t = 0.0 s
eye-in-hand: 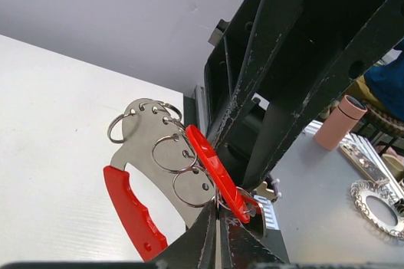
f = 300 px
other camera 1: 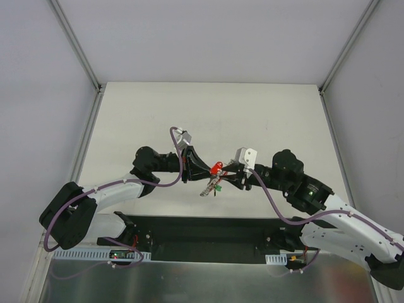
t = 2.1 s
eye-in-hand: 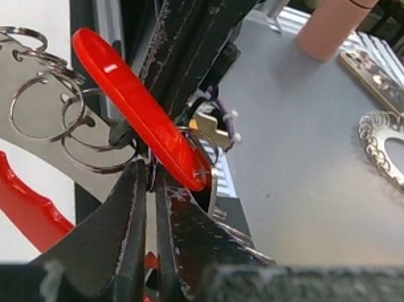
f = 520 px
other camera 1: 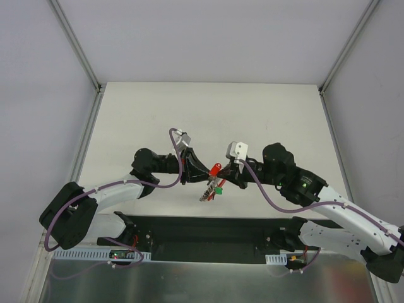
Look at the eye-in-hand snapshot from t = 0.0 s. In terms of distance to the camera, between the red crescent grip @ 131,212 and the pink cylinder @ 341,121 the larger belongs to the pink cylinder.
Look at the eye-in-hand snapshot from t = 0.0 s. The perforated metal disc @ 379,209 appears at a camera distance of 683 millimetres.
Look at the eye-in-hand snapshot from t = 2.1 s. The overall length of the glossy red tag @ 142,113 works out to 52 millimetres.
